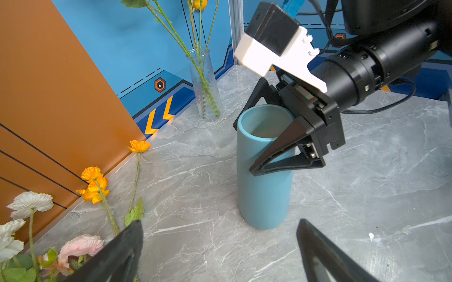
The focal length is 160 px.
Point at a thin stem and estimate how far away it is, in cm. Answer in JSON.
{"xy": [33, 256], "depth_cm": 31.3}
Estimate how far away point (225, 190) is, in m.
0.380
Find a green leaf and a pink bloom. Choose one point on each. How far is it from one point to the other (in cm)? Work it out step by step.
Green leaf: pixel (135, 214), depth ~ 36.6 cm
Pink bloom: pixel (87, 244), depth ~ 30.4 cm
Difference in the image plane ~ 6.5 cm
Depth difference = 36.6 - 30.4 = 6.2 cm
Straight-line distance = sqrt(difference in the image plane**2 + depth difference**2) = sqrt(6.5**2 + 6.2**2) = 9.0 cm
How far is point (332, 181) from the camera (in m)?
0.354
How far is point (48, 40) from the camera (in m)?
0.315
